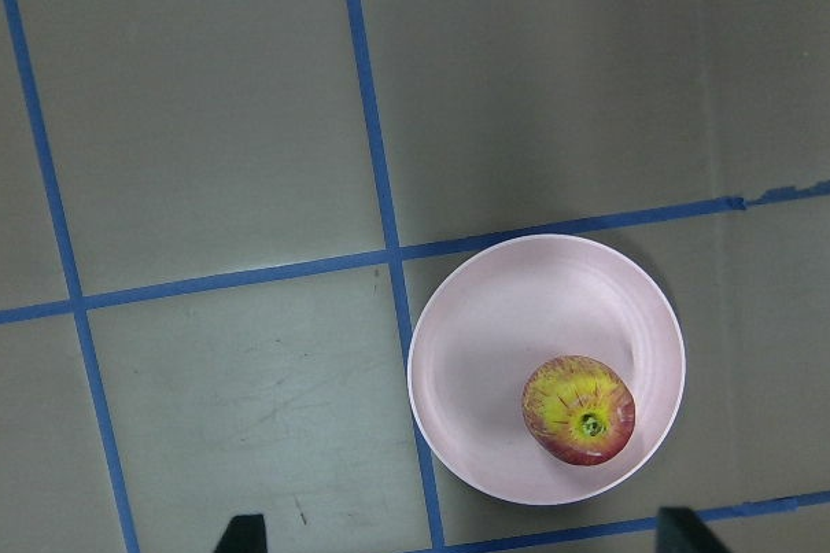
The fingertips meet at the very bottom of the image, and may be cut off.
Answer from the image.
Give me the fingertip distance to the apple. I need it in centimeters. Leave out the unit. 27.0
